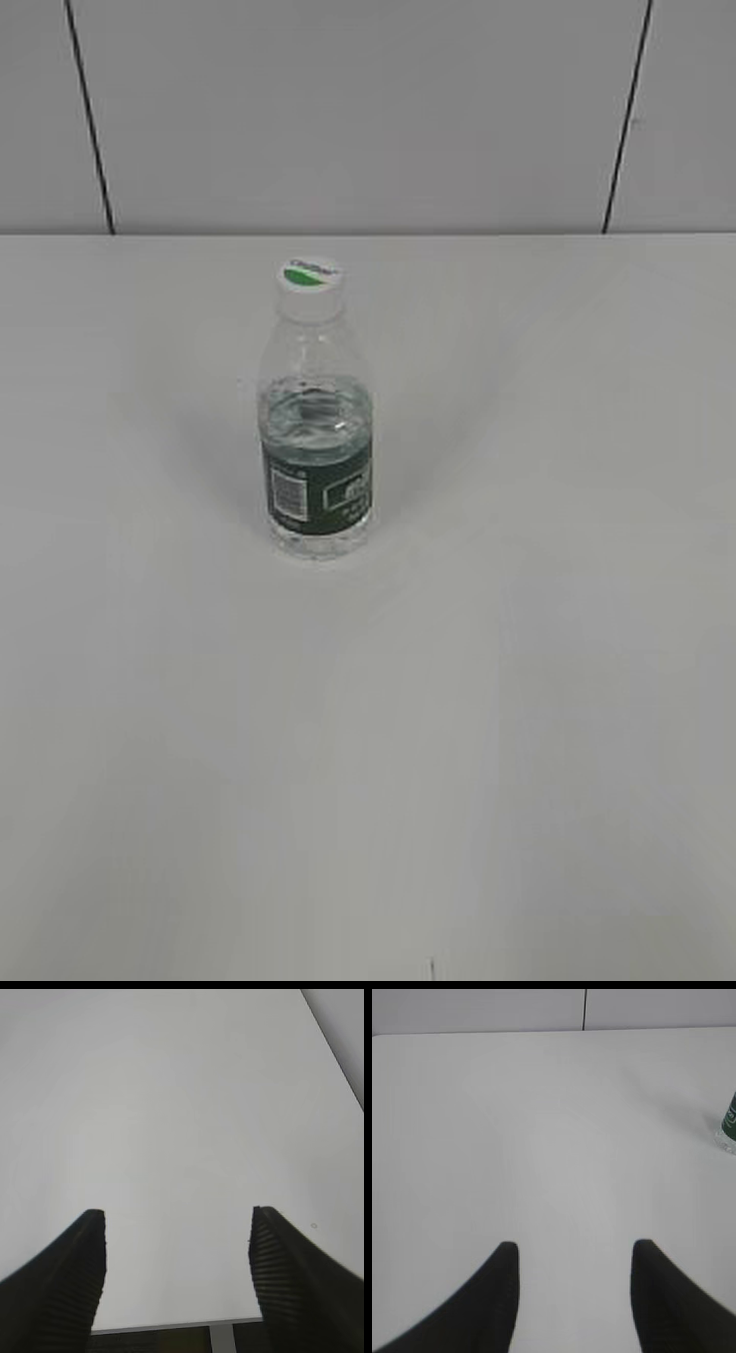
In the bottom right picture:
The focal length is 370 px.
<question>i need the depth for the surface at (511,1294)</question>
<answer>It's about 11 cm away.</answer>
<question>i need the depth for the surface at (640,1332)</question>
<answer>It's about 11 cm away.</answer>
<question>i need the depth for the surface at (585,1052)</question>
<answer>It's about 66 cm away.</answer>
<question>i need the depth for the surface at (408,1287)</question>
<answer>It's about 39 cm away.</answer>
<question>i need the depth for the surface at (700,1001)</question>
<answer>It's about 70 cm away.</answer>
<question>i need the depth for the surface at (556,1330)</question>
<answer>It's about 36 cm away.</answer>
